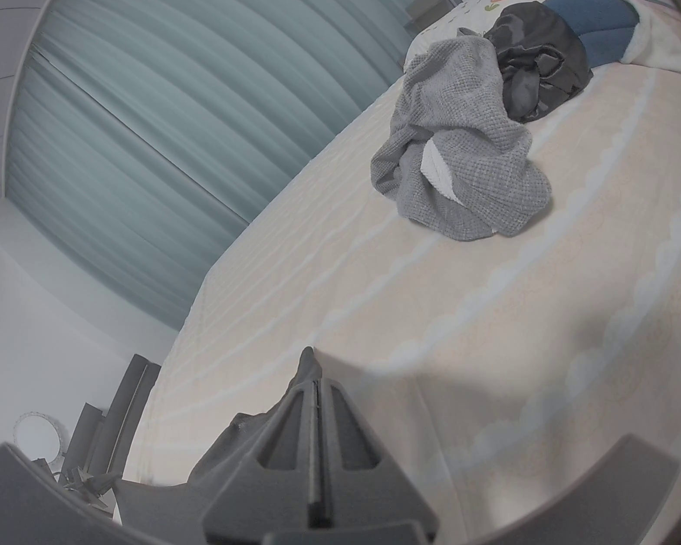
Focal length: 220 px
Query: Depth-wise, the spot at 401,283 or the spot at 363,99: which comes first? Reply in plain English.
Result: The spot at 401,283 is closer to the camera.
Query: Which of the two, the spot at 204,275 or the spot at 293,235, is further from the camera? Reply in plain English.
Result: The spot at 204,275 sits farther back.
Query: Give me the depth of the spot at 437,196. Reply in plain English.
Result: That's 19.8 cm.
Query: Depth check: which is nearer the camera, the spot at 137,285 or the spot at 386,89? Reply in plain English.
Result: I'd say the spot at 386,89.
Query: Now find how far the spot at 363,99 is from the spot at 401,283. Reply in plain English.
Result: That's roughly 124.5 cm.
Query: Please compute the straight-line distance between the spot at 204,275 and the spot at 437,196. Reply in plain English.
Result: approx 181.1 cm
